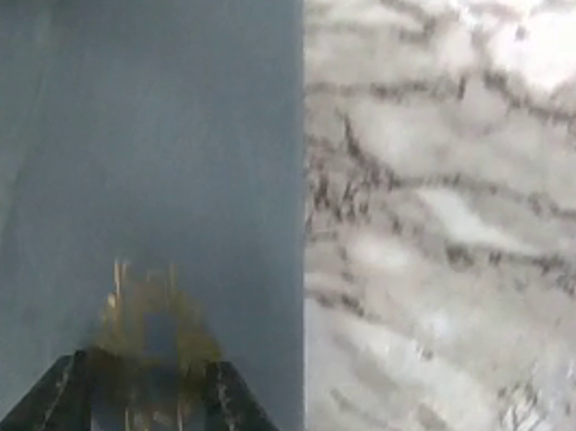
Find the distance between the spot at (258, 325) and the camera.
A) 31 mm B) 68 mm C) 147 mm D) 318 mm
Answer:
C
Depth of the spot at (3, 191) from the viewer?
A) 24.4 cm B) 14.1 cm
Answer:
B
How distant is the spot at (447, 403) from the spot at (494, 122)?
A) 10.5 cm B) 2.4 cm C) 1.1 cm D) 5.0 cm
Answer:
D
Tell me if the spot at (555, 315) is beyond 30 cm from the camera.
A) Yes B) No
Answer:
B
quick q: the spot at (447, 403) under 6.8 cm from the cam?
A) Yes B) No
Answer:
B
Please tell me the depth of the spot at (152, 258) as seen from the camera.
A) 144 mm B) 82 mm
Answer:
A
